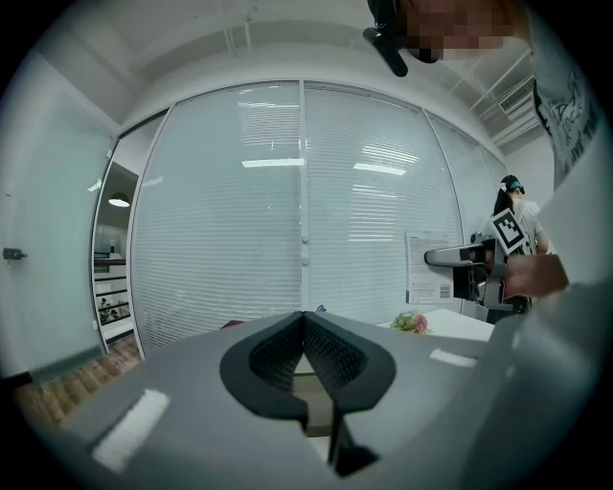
The camera is separated from the surface at (x=227, y=244) by 65.0 cm.
The nearer to the camera, of the surface at (x=279, y=132) and the surface at (x=202, y=299), is the surface at (x=202, y=299).
The camera is separated from the surface at (x=289, y=276) by 65.7 cm.
Measured from the camera, the surface at (x=334, y=195) is 70.1 cm away.
Measured from the camera, the surface at (x=400, y=279) is 68.6 cm away.
